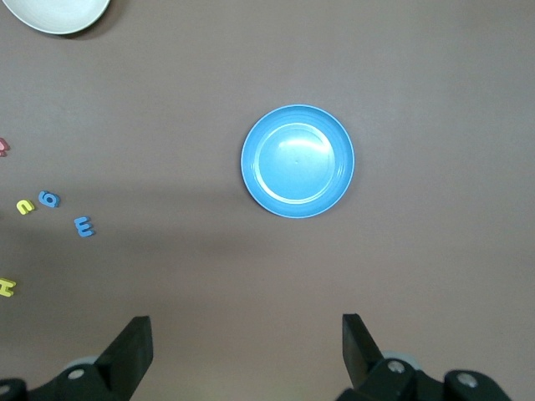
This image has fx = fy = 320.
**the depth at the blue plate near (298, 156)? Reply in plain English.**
Estimated at 581 mm.

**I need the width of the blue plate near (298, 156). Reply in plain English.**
The blue plate near (298, 156): about 197 mm.

